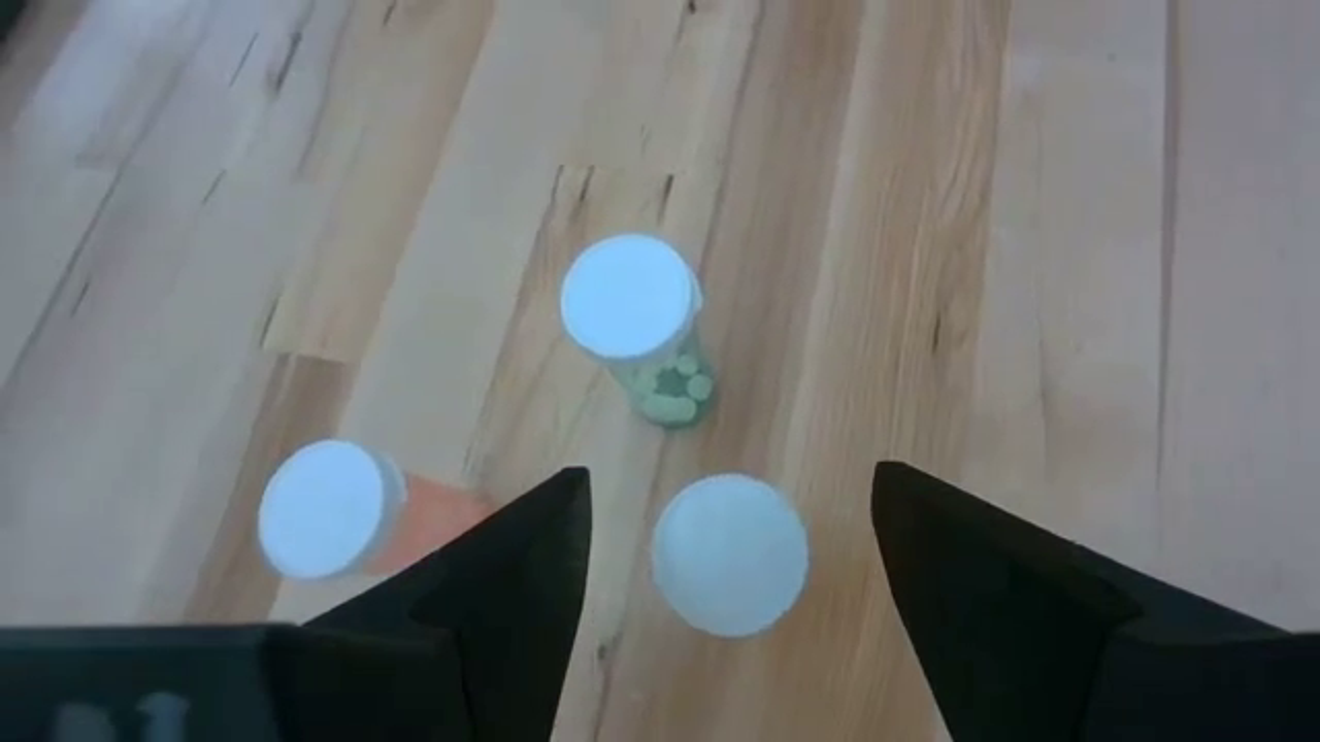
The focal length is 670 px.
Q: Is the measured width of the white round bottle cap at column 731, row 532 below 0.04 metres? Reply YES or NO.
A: YES.
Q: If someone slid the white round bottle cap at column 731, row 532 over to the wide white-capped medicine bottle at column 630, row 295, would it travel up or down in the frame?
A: Up.
